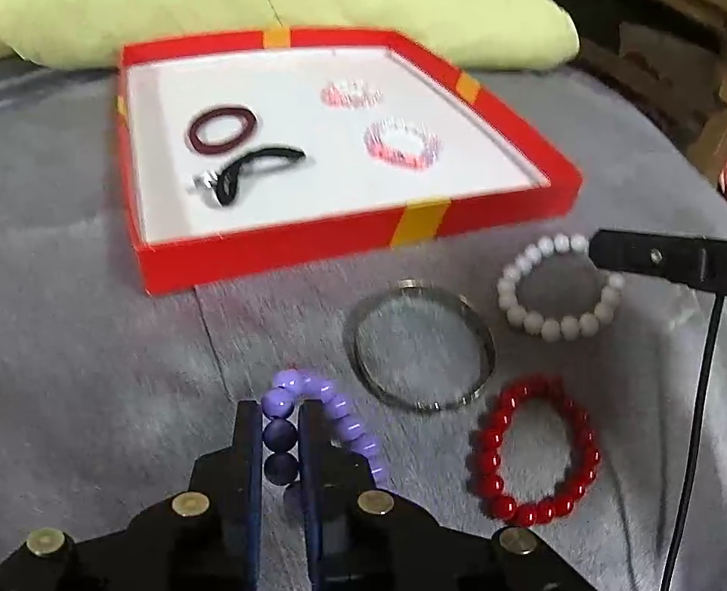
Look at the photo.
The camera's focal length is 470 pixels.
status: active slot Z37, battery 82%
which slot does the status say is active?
slot Z37
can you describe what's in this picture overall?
a black gripper is closed around a purple bead bracelet, with a white bracelet, a red bracelet and a metal bangle lying nearby. behind them is a shallow red box with yellow stripes and a white inside, holding a few bands and small bracelets. a light green cushion-like thing sits at the back.
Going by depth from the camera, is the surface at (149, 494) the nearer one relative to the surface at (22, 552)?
No
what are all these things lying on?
they're on a grey fabric surface, like a couch or a bed.
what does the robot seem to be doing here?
it looks like it's picking up bracelets, probably to put them in the box.
